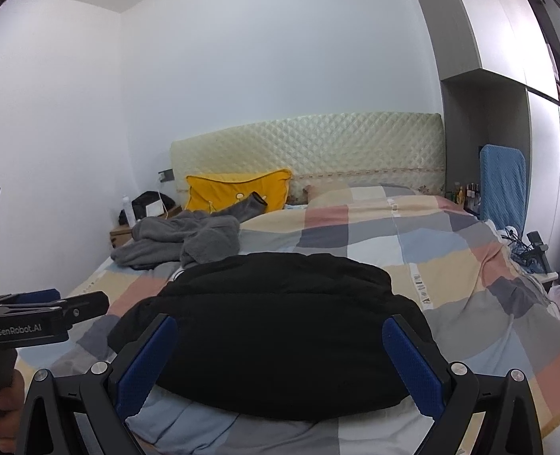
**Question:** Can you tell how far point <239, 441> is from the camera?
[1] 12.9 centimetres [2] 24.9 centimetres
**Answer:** 2

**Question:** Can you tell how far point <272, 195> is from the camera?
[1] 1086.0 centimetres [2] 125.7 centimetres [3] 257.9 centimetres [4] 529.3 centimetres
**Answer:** 2

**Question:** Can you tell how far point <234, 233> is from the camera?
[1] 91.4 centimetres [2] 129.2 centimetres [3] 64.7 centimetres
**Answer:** 1

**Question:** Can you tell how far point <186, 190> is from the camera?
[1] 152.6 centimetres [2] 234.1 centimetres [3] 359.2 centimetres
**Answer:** 1

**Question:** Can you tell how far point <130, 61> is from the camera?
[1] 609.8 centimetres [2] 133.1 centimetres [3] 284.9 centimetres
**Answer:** 2

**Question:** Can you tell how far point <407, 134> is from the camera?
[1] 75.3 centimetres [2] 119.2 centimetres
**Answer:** 2

